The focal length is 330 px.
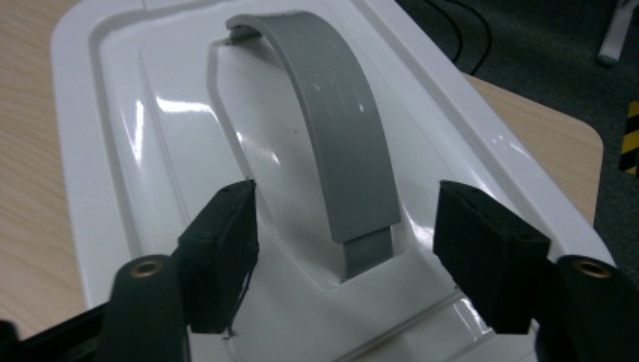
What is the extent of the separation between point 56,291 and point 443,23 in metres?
1.52

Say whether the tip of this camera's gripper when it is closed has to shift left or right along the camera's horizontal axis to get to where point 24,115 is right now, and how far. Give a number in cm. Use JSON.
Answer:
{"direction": "left", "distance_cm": 27.1}

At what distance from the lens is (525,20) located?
1.40 metres

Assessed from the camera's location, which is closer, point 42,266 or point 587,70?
point 42,266

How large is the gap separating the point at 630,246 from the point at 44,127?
4.516 ft

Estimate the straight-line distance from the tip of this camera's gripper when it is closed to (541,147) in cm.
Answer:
28.2

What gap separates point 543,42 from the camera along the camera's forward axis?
1346 mm

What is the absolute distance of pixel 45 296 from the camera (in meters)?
0.22

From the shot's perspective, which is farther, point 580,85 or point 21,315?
point 580,85

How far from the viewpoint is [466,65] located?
1.26 meters

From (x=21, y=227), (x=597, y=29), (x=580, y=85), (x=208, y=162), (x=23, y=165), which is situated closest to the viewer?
(x=208, y=162)

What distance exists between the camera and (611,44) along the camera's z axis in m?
1.31

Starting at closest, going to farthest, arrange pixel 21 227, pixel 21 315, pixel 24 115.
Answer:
pixel 21 315 < pixel 21 227 < pixel 24 115

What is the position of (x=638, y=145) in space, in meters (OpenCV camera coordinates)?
(1.108, -0.122, 1.131)

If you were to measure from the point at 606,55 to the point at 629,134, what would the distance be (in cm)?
36.3

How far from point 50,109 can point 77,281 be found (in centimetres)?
16.7

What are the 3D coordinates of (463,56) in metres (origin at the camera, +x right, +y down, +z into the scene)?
(0.566, -0.486, 1.277)

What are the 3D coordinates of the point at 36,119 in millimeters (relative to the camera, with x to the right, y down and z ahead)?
(-250, -54, 288)

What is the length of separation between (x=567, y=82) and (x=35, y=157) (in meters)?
1.59

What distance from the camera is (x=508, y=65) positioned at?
127.3 cm

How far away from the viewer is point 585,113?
118.7cm

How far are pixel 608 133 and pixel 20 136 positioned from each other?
1.56 metres

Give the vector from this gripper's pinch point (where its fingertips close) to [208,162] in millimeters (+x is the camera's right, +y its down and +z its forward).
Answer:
(-73, -17, 80)

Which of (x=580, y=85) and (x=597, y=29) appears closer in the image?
(x=580, y=85)

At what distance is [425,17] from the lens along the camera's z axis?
4.491ft

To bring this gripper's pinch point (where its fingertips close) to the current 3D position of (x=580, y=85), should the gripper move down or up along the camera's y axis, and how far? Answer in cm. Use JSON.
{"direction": "up", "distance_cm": 37.3}

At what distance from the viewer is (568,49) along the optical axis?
133.7 cm
